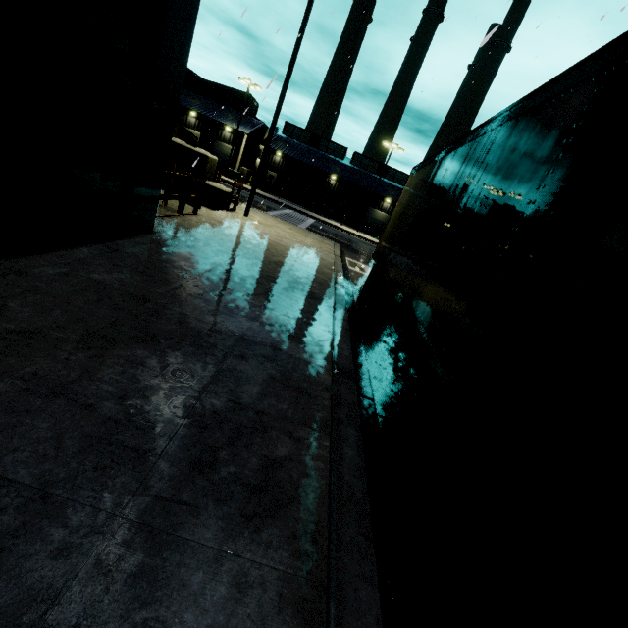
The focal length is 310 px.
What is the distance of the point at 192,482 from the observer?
6.82ft

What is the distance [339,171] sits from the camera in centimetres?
4572

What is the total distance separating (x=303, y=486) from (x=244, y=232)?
9.46m

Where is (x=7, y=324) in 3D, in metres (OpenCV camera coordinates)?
(-2.66, 0.09, 2.72)

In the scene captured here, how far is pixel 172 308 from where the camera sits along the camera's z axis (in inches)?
160

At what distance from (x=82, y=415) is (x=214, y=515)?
3.86ft

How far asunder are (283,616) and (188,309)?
3.41 metres

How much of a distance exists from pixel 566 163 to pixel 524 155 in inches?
31.2

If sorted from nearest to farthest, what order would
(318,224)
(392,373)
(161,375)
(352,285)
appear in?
(161,375), (392,373), (352,285), (318,224)

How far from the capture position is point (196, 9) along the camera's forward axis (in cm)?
529

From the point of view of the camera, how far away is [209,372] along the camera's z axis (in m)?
3.18

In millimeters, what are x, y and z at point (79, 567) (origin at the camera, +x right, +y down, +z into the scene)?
(-1113, 1206, 1493)

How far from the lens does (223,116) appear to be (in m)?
39.1

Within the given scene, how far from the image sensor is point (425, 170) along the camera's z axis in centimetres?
739

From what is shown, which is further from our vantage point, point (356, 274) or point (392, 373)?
point (356, 274)

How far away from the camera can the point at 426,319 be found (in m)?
3.72

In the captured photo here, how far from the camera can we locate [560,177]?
2.31m

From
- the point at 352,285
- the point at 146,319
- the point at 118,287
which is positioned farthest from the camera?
the point at 352,285

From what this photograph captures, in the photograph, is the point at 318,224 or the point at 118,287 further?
the point at 318,224

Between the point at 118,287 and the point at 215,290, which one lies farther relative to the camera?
the point at 215,290

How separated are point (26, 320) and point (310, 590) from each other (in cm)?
318

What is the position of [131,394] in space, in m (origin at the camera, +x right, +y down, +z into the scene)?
(-1.47, 0.66, 2.54)

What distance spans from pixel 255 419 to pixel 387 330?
5.40 metres
